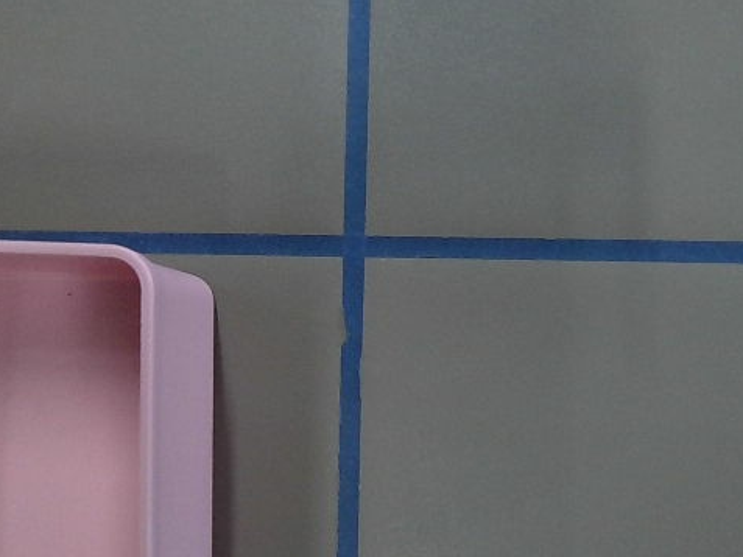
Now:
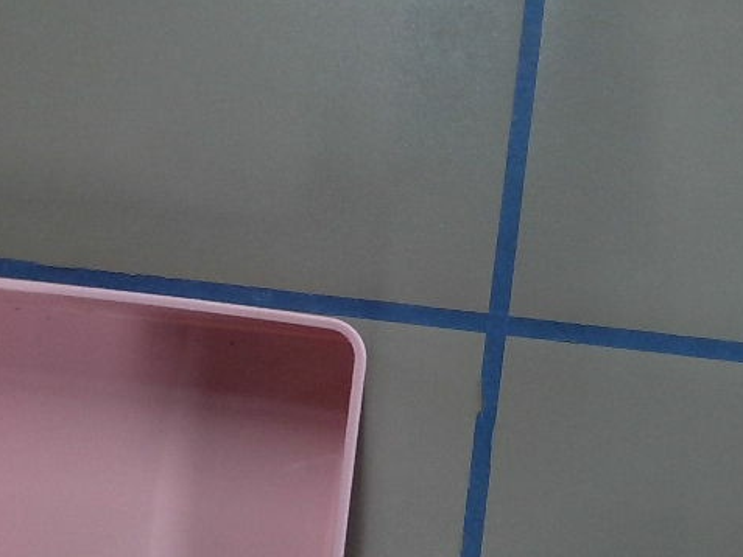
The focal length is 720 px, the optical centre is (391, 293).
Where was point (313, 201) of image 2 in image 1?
[142, 131]
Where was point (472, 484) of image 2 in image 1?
[343, 420]
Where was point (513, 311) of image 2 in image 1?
[370, 231]
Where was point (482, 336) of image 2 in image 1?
[339, 261]
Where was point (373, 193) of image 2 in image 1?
[205, 116]
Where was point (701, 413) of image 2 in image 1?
[580, 319]
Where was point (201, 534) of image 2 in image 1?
[60, 501]
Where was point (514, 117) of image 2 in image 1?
[352, 16]
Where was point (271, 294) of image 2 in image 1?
[107, 238]
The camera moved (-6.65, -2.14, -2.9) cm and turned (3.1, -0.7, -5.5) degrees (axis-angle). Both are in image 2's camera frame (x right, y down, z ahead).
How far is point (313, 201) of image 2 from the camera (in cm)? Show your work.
Same point in image 1: (142, 131)
Lens distortion: small
Without the rotation = (142, 131) rotated by (-3.1, 0.7, 5.5) degrees = (169, 150)
Parallax in x = 169 − 313 = -144 px
Pixels from centre = 169 − 391 = -222 px
Depth = (focal length × move right − pixels from centre × move ahead) / parallax = (720 × (-6.65) − (-222) × (-2.9)) / (-144) = (-4788 − 643.8) / (-144) = -5431.8 / (-144) = 37.7 cm
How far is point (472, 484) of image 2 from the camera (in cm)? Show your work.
Same point in image 1: (343, 420)
Lens distortion: small
Without the rotation = (343, 420) rotated by (-3.1, 0.7, 5.5) degrees = (337, 456)
Parallax in x = 337 − 472 = -135 px
Pixels from centre = 337 − 391 = -54 px
Depth = (focal length × move right − pixels from centre × move ahead) / parallax = (720 × (-6.65) − (-54) × (-2.9)) / (-135) = (-4788 − 156.6) / (-135) = -4944.6 / (-135) = 36.6 cm
